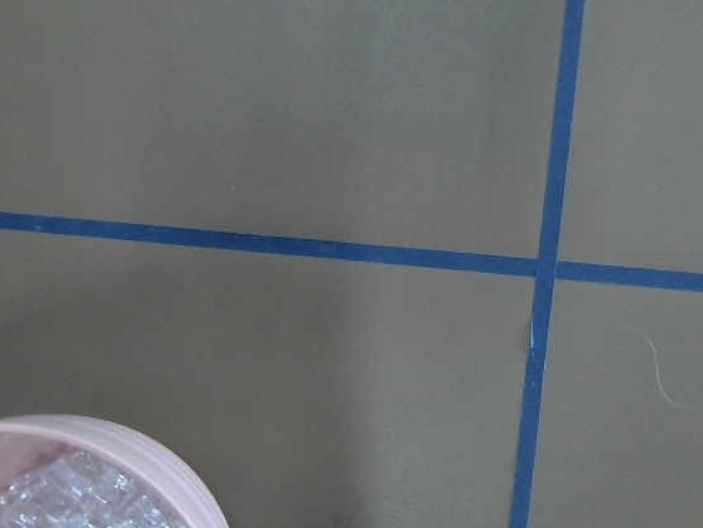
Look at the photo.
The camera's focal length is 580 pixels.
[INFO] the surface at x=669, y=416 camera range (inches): 12.7
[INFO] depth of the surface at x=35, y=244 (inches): 13.2
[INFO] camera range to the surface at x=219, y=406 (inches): 13.1
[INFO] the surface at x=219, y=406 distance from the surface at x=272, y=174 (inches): 5.4
